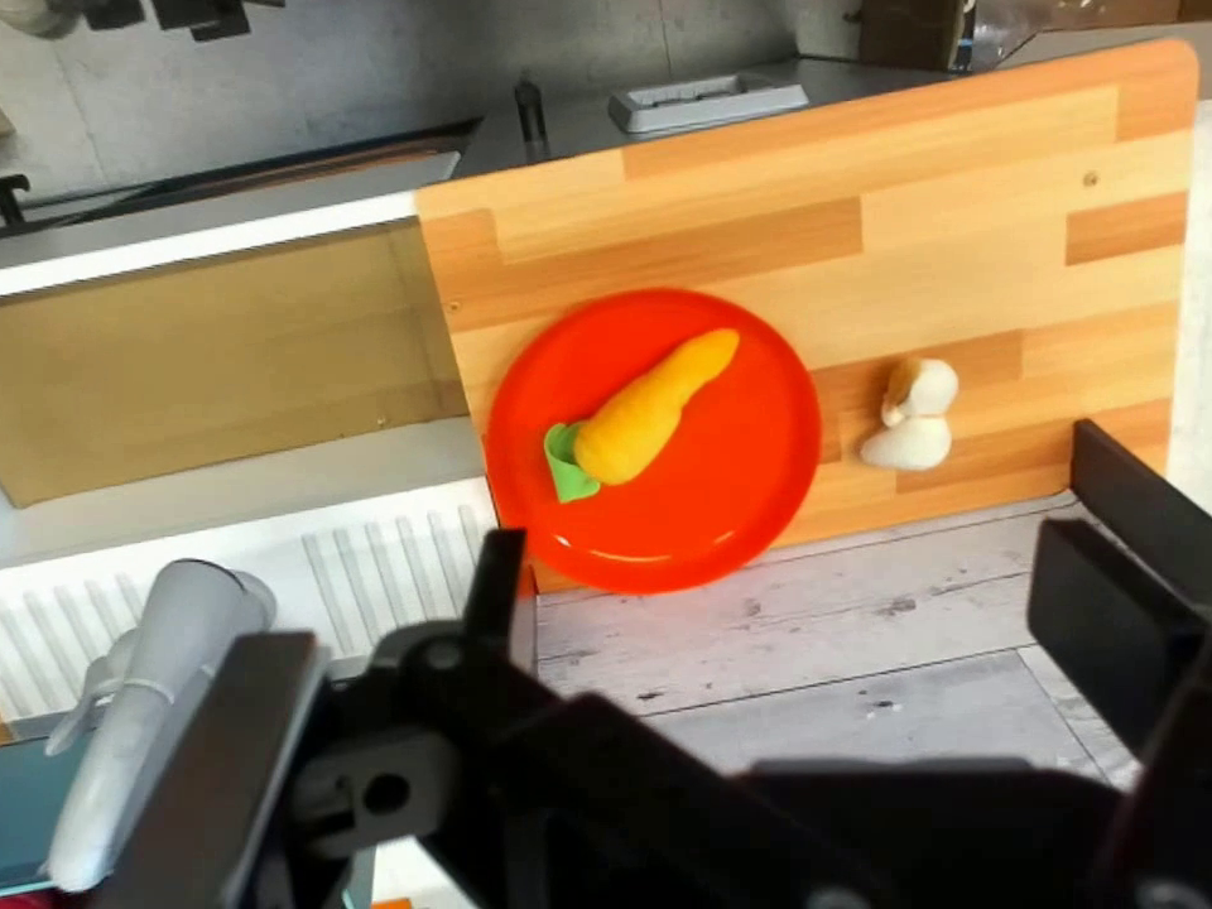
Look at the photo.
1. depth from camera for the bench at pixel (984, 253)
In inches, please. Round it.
20
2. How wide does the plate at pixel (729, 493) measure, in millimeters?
195
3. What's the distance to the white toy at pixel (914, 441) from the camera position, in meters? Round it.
0.54
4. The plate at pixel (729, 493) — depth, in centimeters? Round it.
55
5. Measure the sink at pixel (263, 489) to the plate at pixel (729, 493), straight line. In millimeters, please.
294
